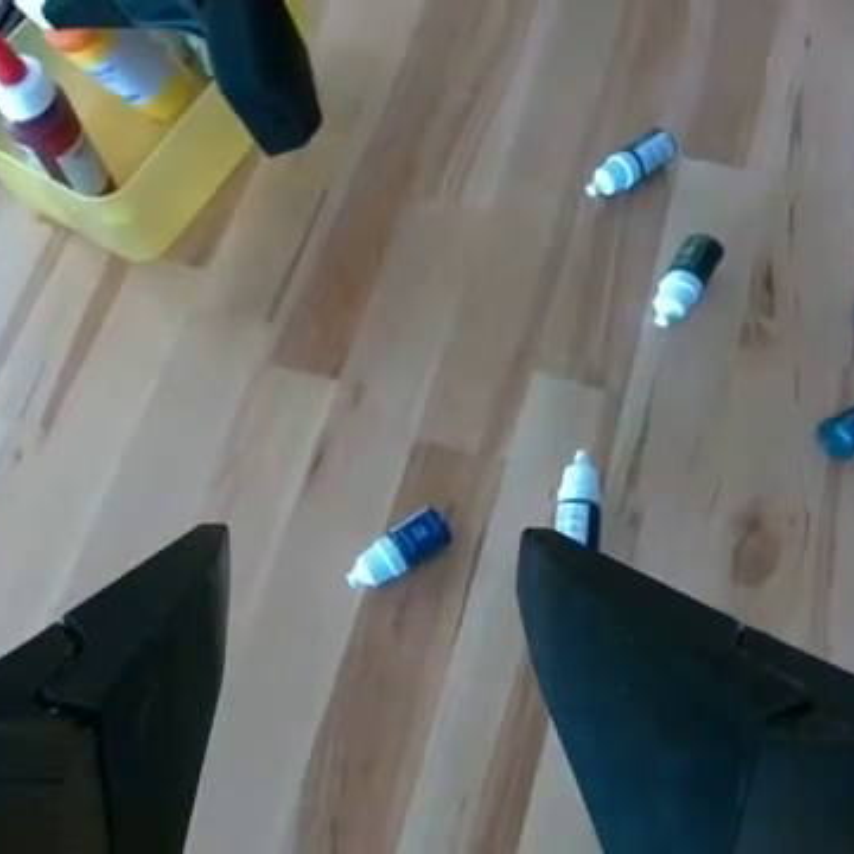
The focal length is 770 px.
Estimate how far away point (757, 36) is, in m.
0.435
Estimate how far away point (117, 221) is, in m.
0.384
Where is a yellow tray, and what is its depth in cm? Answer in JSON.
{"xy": [171, 162], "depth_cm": 38.9}
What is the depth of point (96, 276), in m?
0.430
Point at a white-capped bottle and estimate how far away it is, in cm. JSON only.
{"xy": [651, 150], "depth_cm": 39.2}
